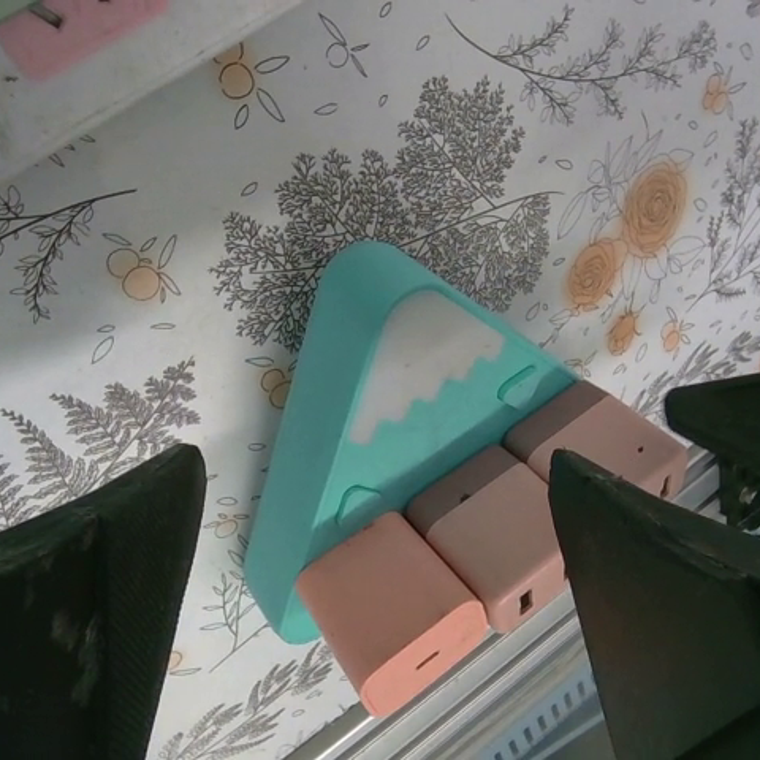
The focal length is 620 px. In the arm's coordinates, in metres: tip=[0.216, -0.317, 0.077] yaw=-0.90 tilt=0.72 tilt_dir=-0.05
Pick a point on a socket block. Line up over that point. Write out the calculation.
Socket block: at (391, 380)
Going straight down, the gripper lands at: (320, 415)
Offset right in the picture ≈ 0.018 m
Offset up in the picture ≈ 0.010 m
Picture right, in the arm's axes = (cos(yaw), sin(yaw)) = (cos(-0.90), sin(-0.90)) = (0.622, -0.783)
Picture up, in the arm's axes = (-sin(yaw), cos(yaw)) = (0.783, 0.622)
Move = offset right · picture right + offset up · picture up = 0.018 · (0.622, -0.783) + 0.010 · (0.783, 0.622) = (0.019, -0.008) m
Goal = tip + move = (0.216, -0.317) + (0.019, -0.008) = (0.235, -0.325) m
Length of the move = √(0.019² + (-0.008)²) = 0.021 m
Already lined up (within 0.02 m)? 0.021 ≥ 0.02, so no
